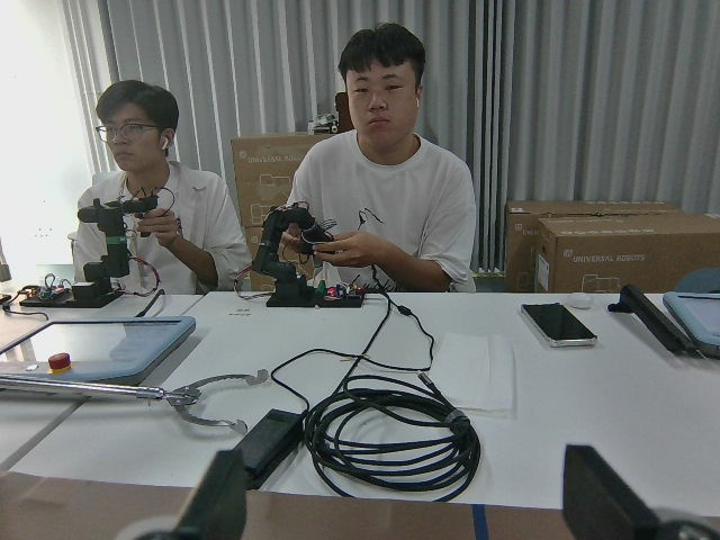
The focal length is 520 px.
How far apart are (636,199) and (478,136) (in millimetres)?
1027

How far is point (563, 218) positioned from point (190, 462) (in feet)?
8.253

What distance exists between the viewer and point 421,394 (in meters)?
0.738

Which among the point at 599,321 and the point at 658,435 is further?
the point at 599,321

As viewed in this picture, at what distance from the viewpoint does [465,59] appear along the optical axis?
2976 mm

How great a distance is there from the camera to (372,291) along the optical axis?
1.124 meters

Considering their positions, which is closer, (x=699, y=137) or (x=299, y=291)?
(x=299, y=291)

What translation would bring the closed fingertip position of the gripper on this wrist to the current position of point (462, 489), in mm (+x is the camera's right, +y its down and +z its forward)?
(95, 176, 396)

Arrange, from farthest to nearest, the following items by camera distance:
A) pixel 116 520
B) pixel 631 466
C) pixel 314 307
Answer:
pixel 314 307 > pixel 631 466 > pixel 116 520

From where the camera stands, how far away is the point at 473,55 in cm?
296.8

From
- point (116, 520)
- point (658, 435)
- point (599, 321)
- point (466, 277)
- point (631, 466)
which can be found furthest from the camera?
point (466, 277)

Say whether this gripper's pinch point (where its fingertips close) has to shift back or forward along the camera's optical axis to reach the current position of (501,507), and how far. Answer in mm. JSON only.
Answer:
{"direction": "forward", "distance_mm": 272}

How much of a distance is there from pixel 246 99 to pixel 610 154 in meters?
2.179

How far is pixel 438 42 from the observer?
9.707 feet

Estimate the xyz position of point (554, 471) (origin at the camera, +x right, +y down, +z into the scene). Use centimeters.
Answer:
(21.3, 22.4, 58.1)

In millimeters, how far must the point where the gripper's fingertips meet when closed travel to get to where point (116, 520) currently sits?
383

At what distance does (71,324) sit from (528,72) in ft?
9.134

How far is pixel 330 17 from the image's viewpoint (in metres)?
2.963

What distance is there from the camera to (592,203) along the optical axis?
3076 mm

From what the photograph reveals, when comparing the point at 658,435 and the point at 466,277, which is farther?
the point at 466,277

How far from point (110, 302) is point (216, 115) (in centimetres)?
231.0

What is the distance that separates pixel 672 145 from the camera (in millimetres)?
3021

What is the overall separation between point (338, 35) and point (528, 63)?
1091 millimetres

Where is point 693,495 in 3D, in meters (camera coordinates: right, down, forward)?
(0.342, 0.233, 0.537)

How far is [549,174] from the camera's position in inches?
124.06

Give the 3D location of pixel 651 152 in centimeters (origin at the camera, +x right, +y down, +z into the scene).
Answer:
(169.0, -68.7, 304.8)

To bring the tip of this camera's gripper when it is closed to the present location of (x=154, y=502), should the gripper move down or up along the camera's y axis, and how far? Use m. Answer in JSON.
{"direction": "down", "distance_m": 0.145}
